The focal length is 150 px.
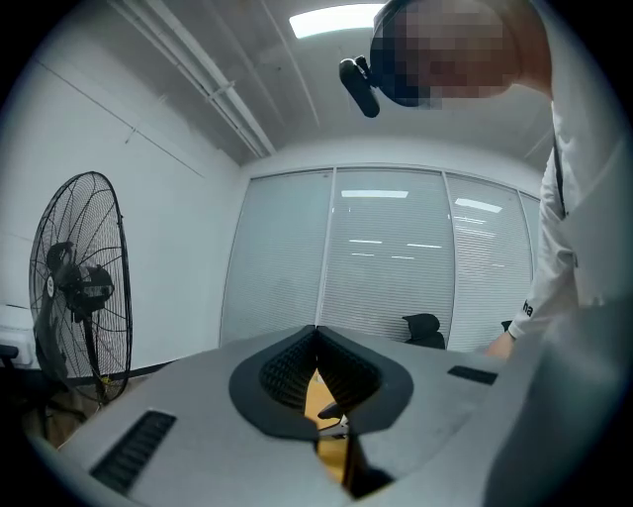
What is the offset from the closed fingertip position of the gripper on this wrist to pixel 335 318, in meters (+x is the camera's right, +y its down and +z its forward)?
(0.153, 0.466, 1.020)

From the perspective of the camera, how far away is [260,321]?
130.7cm

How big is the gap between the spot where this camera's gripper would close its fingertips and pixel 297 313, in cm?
121.5

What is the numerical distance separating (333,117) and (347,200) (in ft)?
4.482

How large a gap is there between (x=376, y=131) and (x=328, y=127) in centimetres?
59.2

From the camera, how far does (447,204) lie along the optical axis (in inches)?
40.87

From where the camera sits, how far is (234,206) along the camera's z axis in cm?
166.0

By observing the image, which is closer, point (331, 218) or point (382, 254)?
point (382, 254)

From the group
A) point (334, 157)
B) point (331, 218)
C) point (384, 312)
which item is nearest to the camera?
point (384, 312)

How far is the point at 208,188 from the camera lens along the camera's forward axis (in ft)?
4.537

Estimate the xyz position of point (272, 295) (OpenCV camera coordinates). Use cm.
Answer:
(-39.6, 39.0, 131.8)

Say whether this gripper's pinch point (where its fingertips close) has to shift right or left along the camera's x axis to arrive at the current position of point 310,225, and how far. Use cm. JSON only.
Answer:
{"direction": "left", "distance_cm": 5.8}

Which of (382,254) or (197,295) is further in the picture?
(197,295)

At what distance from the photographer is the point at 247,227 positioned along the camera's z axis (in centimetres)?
156.4

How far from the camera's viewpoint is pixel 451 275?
938 millimetres

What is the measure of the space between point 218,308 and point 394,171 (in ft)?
7.647

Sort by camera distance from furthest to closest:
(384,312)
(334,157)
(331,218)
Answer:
1. (334,157)
2. (331,218)
3. (384,312)

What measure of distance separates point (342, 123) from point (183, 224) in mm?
2144

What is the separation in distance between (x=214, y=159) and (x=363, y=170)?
168.9 centimetres

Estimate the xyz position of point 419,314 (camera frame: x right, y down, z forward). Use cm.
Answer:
(75.2, 44.1, 90.6)

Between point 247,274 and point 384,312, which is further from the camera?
point 247,274

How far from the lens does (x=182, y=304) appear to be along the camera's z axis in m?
1.141

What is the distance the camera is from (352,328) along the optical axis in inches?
42.47

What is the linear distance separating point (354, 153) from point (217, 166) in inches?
62.44

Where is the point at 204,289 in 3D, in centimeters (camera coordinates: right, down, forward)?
(-120.1, 39.3, 137.4)

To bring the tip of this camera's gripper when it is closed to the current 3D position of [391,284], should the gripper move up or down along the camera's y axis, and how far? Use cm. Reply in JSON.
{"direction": "down", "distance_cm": 18.9}

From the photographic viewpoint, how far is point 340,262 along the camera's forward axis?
3.960ft
